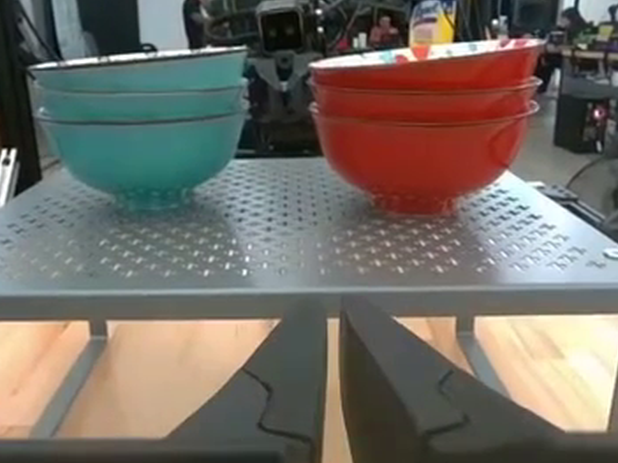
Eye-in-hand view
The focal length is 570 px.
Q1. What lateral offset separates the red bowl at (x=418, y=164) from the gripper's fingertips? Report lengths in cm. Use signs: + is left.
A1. -5.4

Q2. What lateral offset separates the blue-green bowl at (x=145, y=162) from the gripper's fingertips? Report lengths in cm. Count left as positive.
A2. +7.7

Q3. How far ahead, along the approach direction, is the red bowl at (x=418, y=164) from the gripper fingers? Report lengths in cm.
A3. 15.8

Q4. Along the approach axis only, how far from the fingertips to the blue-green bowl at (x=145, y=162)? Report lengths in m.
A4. 0.183

